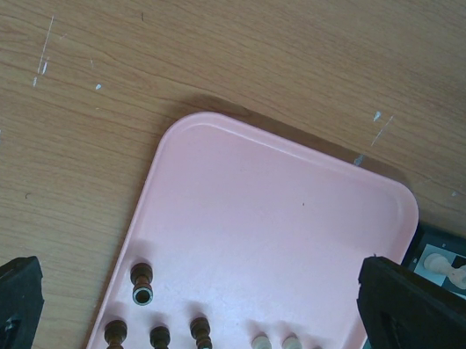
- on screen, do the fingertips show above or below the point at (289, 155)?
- Below.
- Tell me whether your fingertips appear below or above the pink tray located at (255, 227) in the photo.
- Below.
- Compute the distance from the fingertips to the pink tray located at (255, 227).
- 17.7 centimeters.
